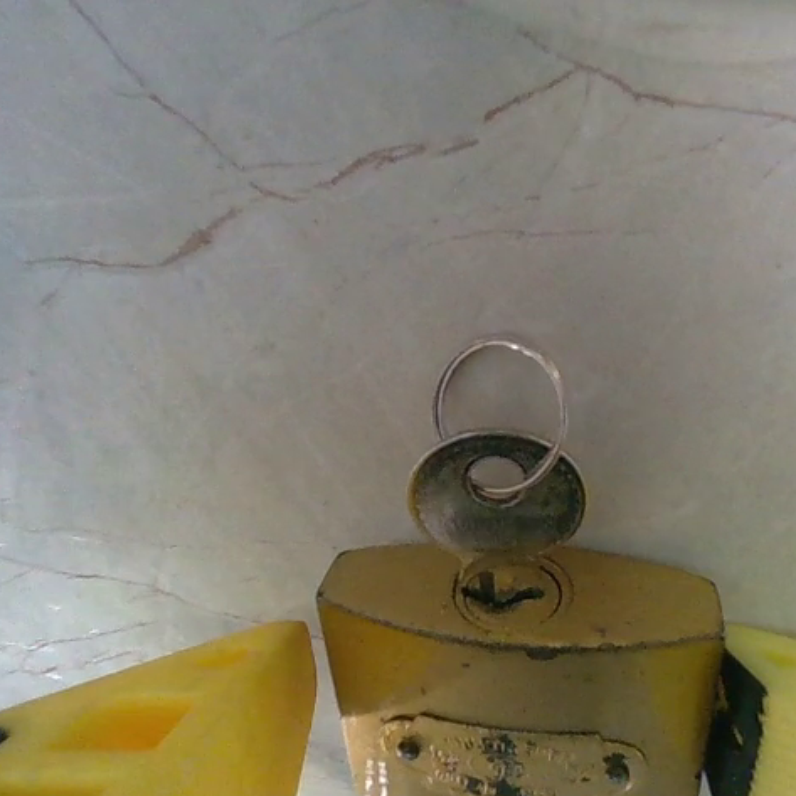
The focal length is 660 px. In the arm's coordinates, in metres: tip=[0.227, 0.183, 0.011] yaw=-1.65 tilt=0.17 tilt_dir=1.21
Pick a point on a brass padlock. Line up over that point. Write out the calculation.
Brass padlock: at (512, 665)
Spot straight below the gripper: (502, 655)
Gap right in the picture ≈ 0.003 m
Gap up in the picture ≈ 0.013 m
Picture right, in the arm's axes = (cos(yaw), sin(yaw)) = (cos(-1.65), sin(-1.65)) = (-0.079, -0.997)
Picture up, in the arm's axes = (-sin(yaw), cos(yaw)) = (0.997, -0.079)
Move = gap right × picture right + gap up × picture up = 0.003 × (-0.079, -0.997) + 0.013 × (0.997, -0.079) = (0.013, -0.004) m
New position = tip + move = (0.227, 0.183) + (0.013, -0.004) = (0.240, 0.179) m
Length of the move = √(0.013² + (-0.004)²) = 0.014 m
Lined up before the move (within 0.02 m)? 0.014 < 0.02, so yes
